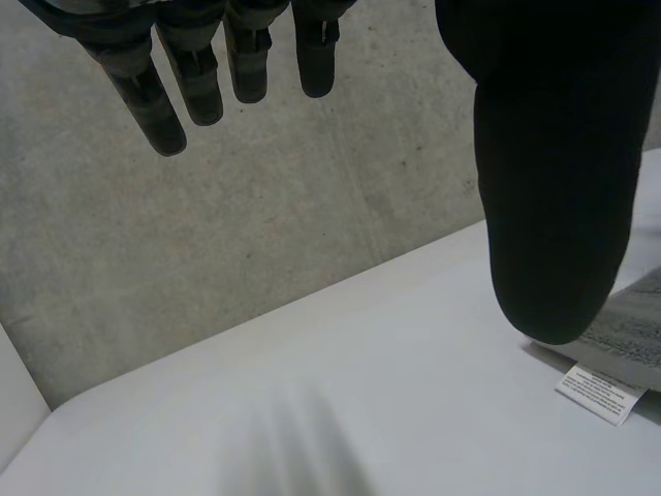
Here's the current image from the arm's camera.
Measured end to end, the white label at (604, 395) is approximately 4.3 cm.
